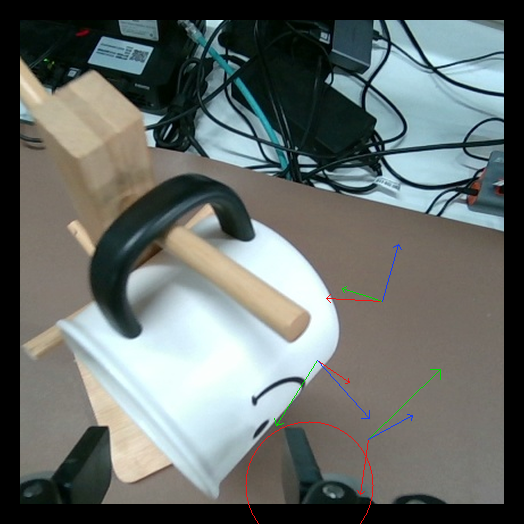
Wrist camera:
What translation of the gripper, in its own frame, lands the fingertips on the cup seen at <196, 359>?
0.1 centimeters to the right, 4.0 centimeters up and 0.4 centimeters back to get there.

